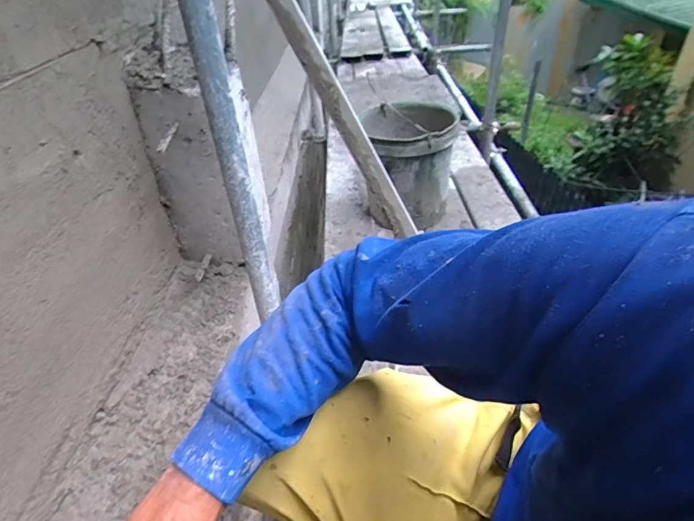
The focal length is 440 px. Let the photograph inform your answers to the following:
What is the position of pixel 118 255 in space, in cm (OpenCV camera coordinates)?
(-49.5, -1.1, 95.3)

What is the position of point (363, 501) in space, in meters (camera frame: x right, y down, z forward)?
(0.014, 0.209, 0.381)

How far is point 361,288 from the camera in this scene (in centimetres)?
34.3

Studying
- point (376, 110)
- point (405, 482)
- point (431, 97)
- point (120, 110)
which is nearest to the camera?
point (405, 482)

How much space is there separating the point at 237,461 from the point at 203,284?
1003 mm

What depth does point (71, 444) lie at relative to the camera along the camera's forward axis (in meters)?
0.79

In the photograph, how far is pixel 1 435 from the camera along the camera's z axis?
63.4 centimetres

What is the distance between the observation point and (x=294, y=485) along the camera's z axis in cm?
37.9

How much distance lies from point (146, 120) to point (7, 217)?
1.507 feet

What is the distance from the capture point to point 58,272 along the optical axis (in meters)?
0.75

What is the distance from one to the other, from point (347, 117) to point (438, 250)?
79.3cm

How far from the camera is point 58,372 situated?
0.76m

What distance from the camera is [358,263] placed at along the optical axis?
345 mm

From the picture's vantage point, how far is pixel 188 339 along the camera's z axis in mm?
1078

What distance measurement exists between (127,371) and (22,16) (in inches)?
27.15

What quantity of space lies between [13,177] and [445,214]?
1.20 m

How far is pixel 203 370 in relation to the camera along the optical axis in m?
1.01

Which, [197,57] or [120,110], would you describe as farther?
[120,110]

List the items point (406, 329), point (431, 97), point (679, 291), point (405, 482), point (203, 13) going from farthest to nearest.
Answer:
point (431, 97) → point (203, 13) → point (405, 482) → point (406, 329) → point (679, 291)

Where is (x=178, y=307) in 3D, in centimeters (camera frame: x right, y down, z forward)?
(-44.5, 12.3, 115.8)

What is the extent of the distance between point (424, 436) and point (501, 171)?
203.9 cm

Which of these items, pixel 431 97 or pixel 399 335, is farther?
pixel 431 97
